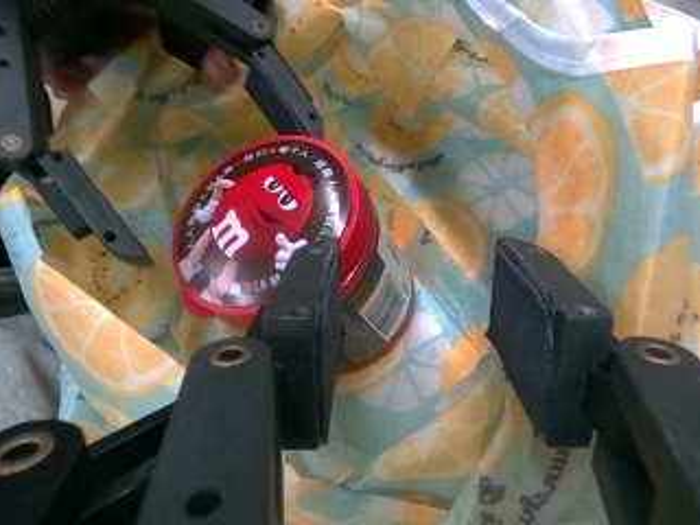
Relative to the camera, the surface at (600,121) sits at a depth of 0.092 metres.
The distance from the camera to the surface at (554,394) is 0.074 metres.
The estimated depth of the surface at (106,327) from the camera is 0.135 metres.
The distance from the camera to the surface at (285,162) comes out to 0.156 metres.
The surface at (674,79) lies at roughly 0.084 metres from the camera.
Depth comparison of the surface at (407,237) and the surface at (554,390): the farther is the surface at (407,237).
